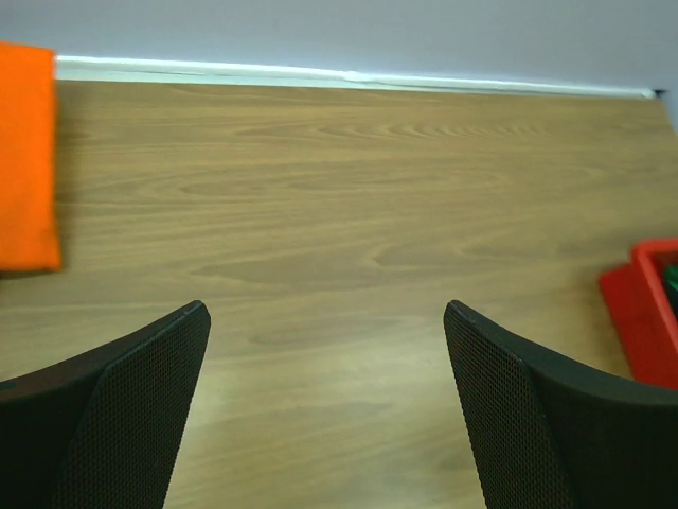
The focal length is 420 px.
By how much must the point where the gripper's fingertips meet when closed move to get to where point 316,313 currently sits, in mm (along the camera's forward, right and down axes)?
(270, -19, 35)

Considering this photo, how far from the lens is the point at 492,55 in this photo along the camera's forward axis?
0.566m

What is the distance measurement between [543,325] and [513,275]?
66 millimetres

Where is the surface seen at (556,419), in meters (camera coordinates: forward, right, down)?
(0.073, 0.038, 0.028)

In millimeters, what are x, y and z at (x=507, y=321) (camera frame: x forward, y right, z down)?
(466, 187, 70)

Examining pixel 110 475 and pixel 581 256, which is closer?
pixel 110 475

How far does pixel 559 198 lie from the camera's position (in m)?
0.549

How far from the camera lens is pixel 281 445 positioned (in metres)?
0.369

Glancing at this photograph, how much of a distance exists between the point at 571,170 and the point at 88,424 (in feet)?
2.085

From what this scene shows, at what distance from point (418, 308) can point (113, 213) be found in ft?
1.070

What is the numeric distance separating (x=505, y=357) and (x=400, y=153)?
17.61 inches

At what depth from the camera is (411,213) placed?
1.598 feet

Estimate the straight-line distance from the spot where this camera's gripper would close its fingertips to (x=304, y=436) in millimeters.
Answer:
270

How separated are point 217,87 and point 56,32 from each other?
0.169 meters

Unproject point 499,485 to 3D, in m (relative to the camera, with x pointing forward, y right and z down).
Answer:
(0.100, 0.039, 0.055)

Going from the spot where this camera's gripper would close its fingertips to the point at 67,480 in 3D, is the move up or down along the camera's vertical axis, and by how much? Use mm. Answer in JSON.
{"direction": "down", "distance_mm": 22}

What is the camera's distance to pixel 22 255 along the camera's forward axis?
34.8 cm

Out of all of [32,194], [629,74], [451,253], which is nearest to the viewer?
[32,194]

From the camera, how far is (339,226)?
46.0cm

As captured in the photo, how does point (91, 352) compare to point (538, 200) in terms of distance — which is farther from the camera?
point (538, 200)

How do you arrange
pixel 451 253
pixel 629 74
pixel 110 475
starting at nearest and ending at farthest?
1. pixel 110 475
2. pixel 451 253
3. pixel 629 74

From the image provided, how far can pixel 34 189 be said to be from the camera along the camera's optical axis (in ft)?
1.193

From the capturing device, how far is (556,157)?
0.575 m

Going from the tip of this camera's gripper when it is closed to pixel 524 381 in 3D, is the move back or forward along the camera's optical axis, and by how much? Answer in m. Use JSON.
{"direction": "back", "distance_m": 0.063}

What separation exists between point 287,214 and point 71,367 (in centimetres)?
37.0

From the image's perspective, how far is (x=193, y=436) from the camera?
0.356 metres

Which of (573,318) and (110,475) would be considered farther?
(573,318)
